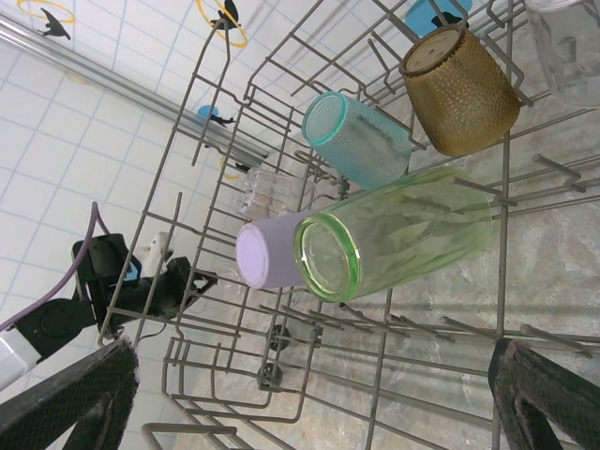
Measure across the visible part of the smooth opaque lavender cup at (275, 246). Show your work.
Real size: about 6.3 cm
Edges: (273, 218), (280, 287)
Apparent size = sqrt((280 - 273)^2 + (287 - 218)^2) = 69 px
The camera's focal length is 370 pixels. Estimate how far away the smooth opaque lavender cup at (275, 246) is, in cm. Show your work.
Depth = focal length * real size / apparent size = 370 * 6.3 / 69 = 33.8 cm
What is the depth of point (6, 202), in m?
0.675
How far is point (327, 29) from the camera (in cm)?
52.9
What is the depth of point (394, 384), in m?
0.344
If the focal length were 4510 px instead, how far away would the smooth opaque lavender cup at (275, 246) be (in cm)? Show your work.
Depth = focal length * real size / apparent size = 4510 * 6.3 / 69 = 411.8 cm
